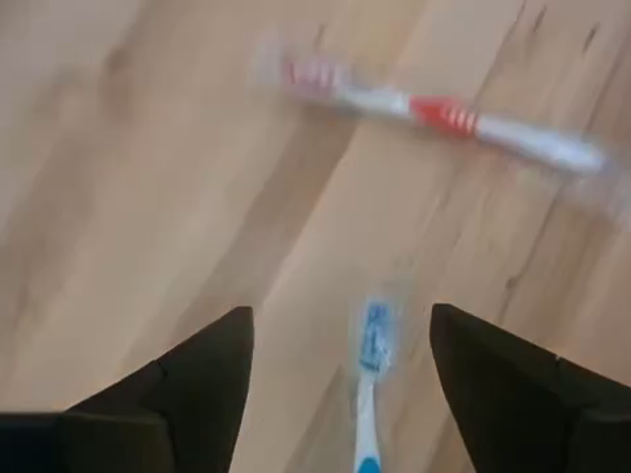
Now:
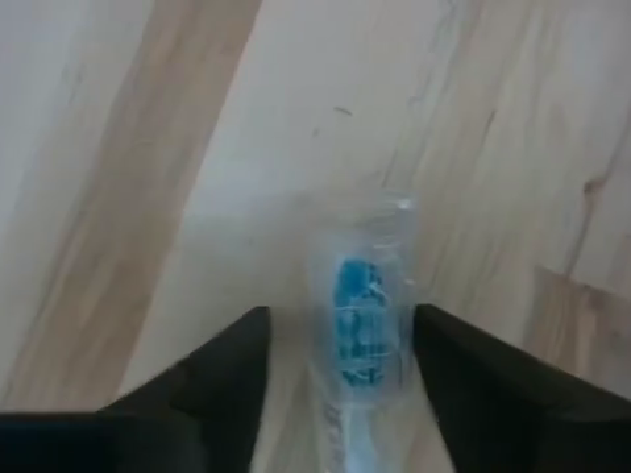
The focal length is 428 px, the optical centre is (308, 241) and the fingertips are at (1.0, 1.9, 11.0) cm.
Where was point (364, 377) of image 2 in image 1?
[374, 365]
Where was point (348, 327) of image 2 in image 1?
[369, 338]
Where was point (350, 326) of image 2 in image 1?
[370, 337]
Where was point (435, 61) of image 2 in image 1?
[427, 209]
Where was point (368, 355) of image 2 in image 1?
[378, 353]
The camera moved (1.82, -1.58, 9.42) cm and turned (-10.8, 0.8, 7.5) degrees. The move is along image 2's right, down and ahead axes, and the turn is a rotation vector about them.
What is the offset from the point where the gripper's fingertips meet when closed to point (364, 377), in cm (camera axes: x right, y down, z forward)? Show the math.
In image 1: (374, 365)
Lens distortion: small
With the camera's turn undone = (374, 365) rotated by (10.8, -0.8, -7.5) degrees = (376, 272)
Shift in y = 272 - 377 = -105 px
Pixels from centre = 272 - 241 = 31 px
Depth = (focal length * move down - pixels from centre * move ahead) / shift = (428 * (-1.58) - 31 * 9.42) / (-105) = (-676.24 - 292.02) / (-105) = -968.26 / (-105) = 9.2 cm
Right of the camera = (x - centre x) * depth / focal length = (364 - 308) * 9.2 / 428 = 1.2 cm
Down from the camera = (y - centre y) * depth / focal length = (377 - 241) * 9.2 / 428 = 2.9 cm
Offset = (right, down, depth) - fingertips = (1.2, 2.9, 9.2) - (1.0, 1.9, 11.0) = (0.2, 1.0, -1.8) cm
Would closing now pinch that exact spot? yes
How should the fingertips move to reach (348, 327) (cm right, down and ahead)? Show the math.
In image 1: (369, 338)
Lens distortion: small
With the camera's turn undone = (369, 338) rotated by (10.8, -0.8, -7.5) degrees = (368, 248)
Shift in y = 248 - 327 = -79 px
Pixels from centre = 248 - 241 = 7 px
Depth = (focal length * move down - pixels from centre * move ahead) / shift = (428 * (-1.58) - 7 * 9.42) / (-79) = (-676.24 - 65.94) / (-79) = -742.18 / (-79) = 9.4 cm
Right of the camera = (x - centre x) * depth / focal length = (348 - 308) * 9.4 / 428 = 0.9 cm
Down from the camera = (y - centre y) * depth / focal length = (327 - 241) * 9.4 / 428 = 1.9 cm
Offset = (right, down, depth) - fingertips = (0.9, 1.9, 9.4) - (1.0, 1.9, 11.0) = (-0.1, 0.0, -1.6) cm
Would closing now pinch that exact spot? yes
